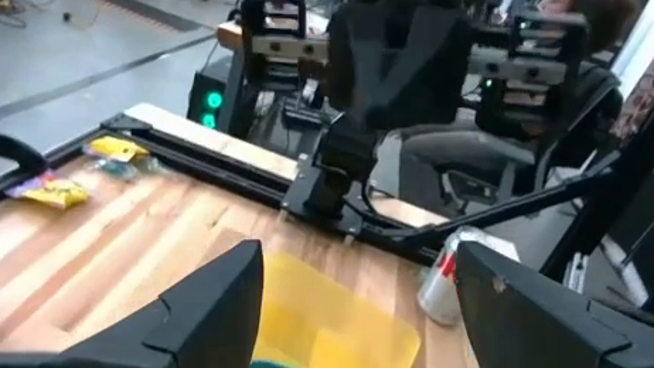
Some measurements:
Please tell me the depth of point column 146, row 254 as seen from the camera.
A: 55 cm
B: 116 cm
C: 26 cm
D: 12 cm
A: 55 cm
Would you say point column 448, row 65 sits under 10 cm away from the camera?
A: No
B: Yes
A: No
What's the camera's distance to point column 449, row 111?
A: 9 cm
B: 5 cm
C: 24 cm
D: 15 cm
C: 24 cm
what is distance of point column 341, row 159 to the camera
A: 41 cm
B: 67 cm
B: 67 cm
